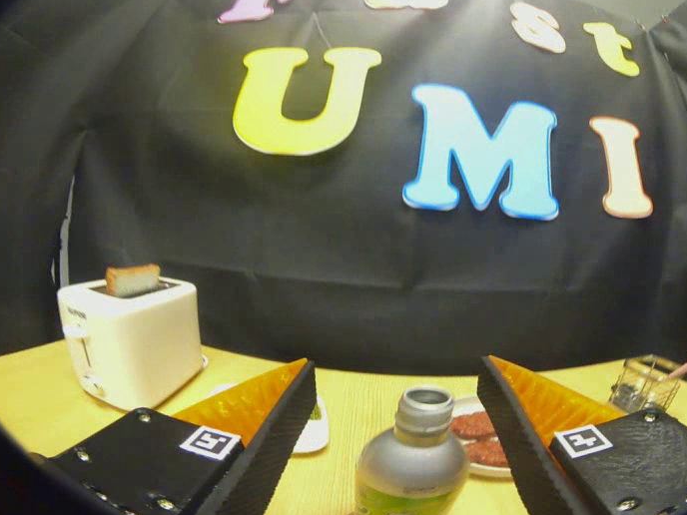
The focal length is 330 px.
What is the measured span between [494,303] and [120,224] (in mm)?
846

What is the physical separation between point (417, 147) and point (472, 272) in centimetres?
29.7

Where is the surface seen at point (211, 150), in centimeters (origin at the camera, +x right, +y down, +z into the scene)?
(-28.4, -24.5, 61.0)

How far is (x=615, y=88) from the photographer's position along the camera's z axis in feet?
1.70

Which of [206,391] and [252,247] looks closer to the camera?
[206,391]

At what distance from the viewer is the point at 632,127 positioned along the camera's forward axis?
1.705 feet

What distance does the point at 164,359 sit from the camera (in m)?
0.37

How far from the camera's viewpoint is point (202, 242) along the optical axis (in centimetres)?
62.4

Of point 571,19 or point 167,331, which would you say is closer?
point 167,331

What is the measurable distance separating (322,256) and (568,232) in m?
0.51

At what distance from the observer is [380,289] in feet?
1.97

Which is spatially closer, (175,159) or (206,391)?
(206,391)

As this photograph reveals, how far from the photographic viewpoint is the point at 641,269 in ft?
1.79

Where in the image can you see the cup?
(643, 382)

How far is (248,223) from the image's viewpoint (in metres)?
0.61

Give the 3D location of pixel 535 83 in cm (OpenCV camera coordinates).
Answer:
(41.9, -45.4, 54.5)

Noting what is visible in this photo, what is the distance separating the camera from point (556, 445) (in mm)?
59

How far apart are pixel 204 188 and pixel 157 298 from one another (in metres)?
0.34
